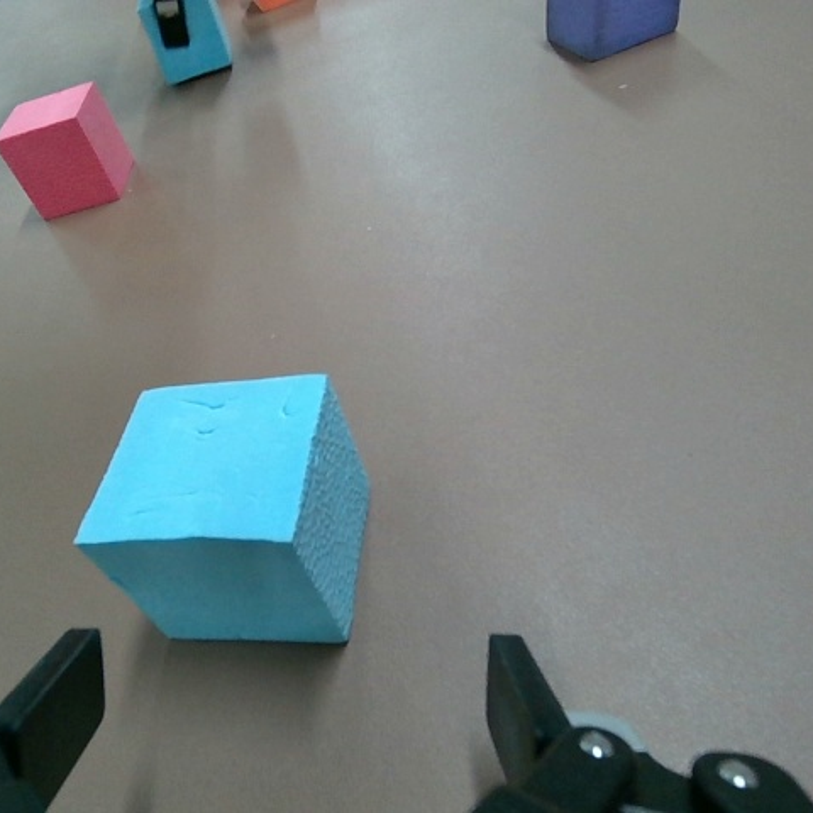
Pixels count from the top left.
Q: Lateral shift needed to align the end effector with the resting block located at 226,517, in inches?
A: Left by 0.8 inches
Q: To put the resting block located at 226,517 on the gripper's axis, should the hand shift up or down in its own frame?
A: Up
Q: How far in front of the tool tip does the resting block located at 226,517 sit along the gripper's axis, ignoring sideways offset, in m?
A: Around 0.009 metres
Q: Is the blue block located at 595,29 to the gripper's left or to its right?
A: Right
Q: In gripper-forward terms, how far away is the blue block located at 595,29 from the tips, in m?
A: Around 0.262 metres
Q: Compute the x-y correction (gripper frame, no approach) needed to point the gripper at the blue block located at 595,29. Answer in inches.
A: Right by 6.5 inches, up by 10.3 inches
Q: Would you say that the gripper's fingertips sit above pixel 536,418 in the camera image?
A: No
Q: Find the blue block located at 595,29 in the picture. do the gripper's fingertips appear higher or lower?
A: Lower
